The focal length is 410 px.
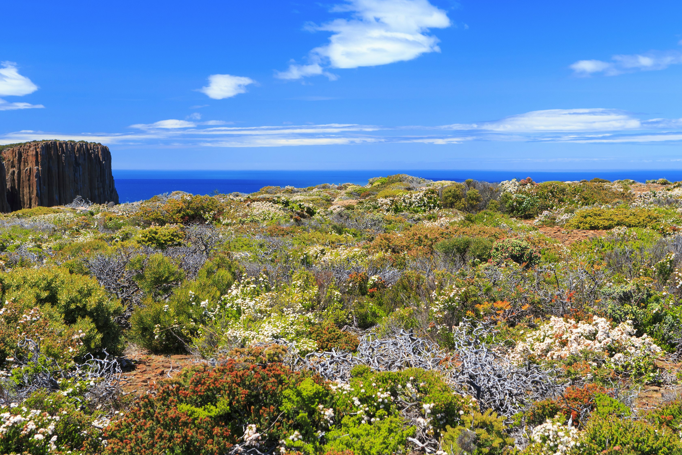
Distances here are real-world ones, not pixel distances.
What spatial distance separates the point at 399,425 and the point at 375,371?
0.91 m

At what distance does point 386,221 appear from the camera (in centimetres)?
1709

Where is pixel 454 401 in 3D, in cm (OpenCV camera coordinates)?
(109, 167, 393)

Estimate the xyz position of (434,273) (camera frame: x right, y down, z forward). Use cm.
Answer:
(180, 89, 799)

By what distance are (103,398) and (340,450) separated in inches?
106

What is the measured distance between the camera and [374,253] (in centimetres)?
1028

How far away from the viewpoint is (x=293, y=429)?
3.86m

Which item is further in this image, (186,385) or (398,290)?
(398,290)

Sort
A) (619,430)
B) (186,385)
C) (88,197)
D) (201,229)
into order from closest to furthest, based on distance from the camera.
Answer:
(619,430)
(186,385)
(201,229)
(88,197)

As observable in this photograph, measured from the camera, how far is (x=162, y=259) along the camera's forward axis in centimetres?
821

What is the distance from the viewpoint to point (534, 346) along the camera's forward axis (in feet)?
17.3

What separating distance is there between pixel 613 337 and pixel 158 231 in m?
11.5

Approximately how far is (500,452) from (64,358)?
488 centimetres

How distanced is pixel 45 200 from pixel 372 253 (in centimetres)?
7243

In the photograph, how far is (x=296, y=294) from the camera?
7.09 meters

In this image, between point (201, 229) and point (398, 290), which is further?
point (201, 229)

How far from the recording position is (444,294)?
695 centimetres

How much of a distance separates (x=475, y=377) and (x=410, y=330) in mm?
1622

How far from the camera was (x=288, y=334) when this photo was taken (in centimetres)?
569

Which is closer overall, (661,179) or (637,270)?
(637,270)

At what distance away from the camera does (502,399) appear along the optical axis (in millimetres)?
4420

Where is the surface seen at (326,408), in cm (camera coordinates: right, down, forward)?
(-14, 174, 395)

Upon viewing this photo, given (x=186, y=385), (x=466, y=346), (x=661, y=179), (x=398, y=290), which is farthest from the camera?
(x=661, y=179)
